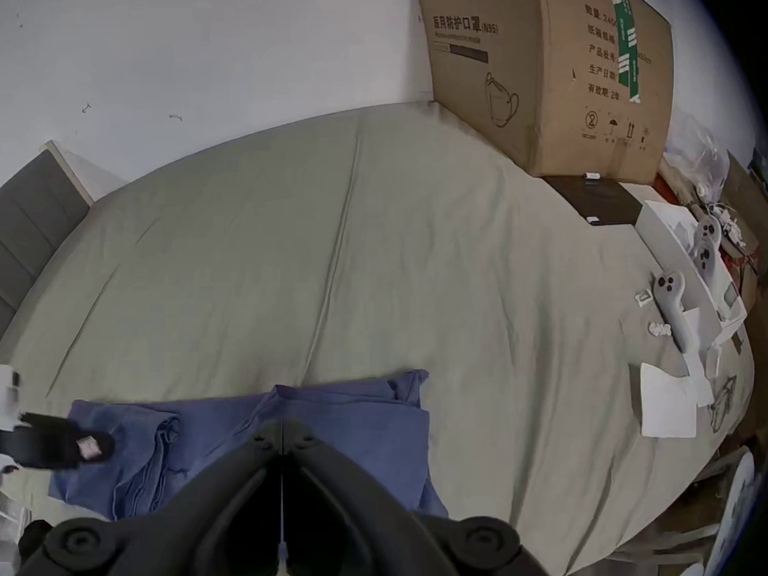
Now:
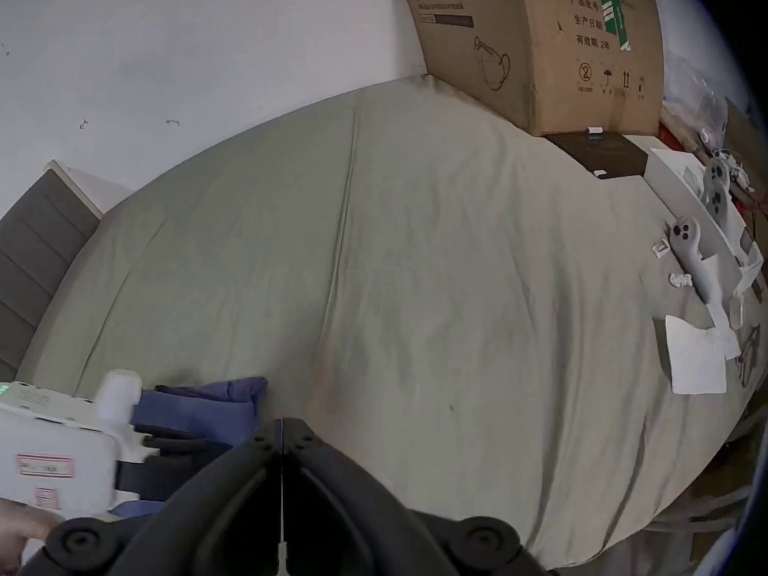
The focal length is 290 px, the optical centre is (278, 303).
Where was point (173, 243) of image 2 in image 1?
[165, 242]
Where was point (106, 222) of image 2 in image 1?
[96, 210]
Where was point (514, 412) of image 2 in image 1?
[488, 441]
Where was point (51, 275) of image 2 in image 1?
[35, 259]
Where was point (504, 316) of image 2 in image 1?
[486, 351]
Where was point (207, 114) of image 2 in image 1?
[211, 114]
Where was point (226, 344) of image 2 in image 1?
[213, 352]
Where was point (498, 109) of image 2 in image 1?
[499, 146]
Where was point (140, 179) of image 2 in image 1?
[136, 171]
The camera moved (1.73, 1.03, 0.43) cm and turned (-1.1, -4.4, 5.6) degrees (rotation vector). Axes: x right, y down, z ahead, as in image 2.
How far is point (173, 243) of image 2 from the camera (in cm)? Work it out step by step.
Same point in image 1: (165, 242)
Lens distortion: too large to triangulate
Depth ≈ 60.0 cm
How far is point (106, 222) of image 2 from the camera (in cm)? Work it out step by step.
Same point in image 1: (96, 210)
Lens distortion: too large to triangulate
Depth ≈ 105.7 cm
